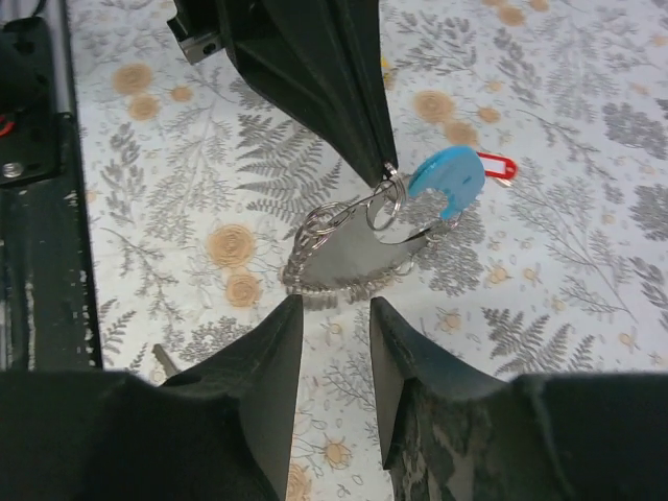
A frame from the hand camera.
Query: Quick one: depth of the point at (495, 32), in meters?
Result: 0.438
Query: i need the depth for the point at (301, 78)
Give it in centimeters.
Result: 15.8
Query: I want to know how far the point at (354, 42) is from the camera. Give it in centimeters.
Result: 13.8
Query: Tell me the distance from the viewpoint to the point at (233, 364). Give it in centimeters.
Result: 8.4
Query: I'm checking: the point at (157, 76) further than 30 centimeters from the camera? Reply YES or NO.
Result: YES.
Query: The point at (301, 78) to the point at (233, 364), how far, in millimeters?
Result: 117
